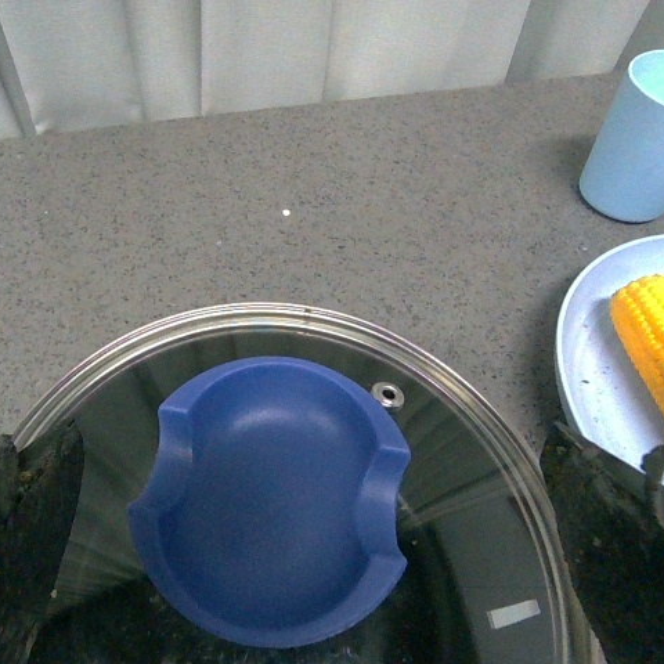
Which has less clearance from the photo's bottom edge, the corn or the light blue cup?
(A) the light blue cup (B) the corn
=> B
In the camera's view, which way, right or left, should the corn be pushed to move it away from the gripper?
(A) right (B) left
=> A
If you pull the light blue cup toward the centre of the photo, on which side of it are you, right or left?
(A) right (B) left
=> B
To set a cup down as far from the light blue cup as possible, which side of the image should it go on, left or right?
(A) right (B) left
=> B
